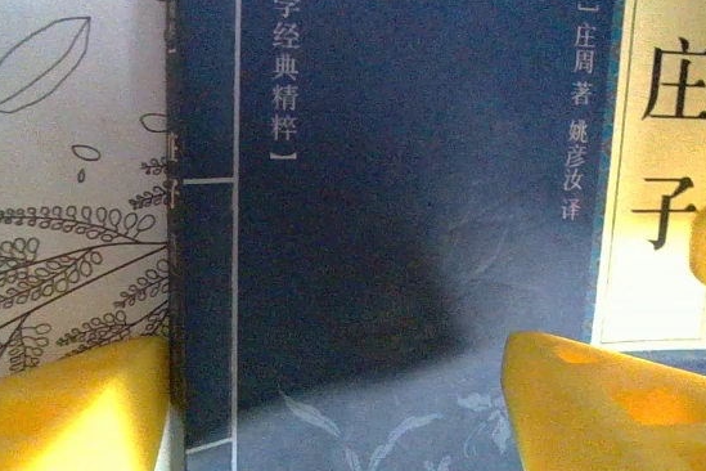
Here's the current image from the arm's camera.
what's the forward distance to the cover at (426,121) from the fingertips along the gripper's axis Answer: Estimated 0.021m.
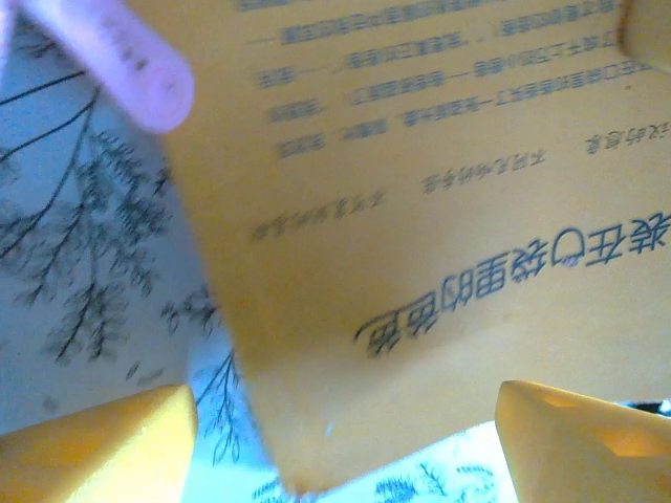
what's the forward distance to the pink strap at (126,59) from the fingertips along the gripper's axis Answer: Estimated 0.016m.
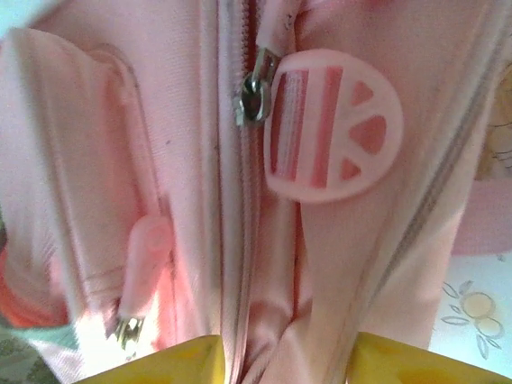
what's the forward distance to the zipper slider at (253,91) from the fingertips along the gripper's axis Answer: Estimated 0.043m.
